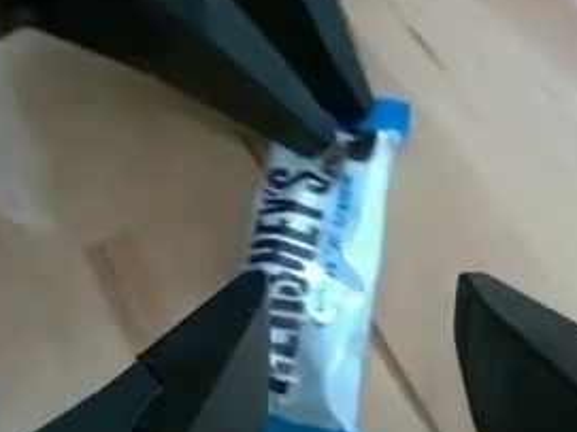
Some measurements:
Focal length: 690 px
Which of the spot at pixel (145, 86) or the spot at pixel (284, 292) is the shorter distance from the camera?
spot at pixel (284, 292)
Judge whether the spot at pixel (171, 207) lies more than 9.1cm away from the camera.
yes
Estimate how far the spot at pixel (284, 292) lies from the spot at pixel (171, 207) in the physical scene. Report lengths in cm. Roughly is fine. Digits only.
4
how far is it the spot at pixel (88, 290) to the spot at pixel (145, 86)
Report lengths in cm. Roughly is fine. Digits only.
6
Tell me the distance from the viewpoint to the spot at pixel (201, 120). Report lengths in cm. Roughly is fine. Digits only.
17
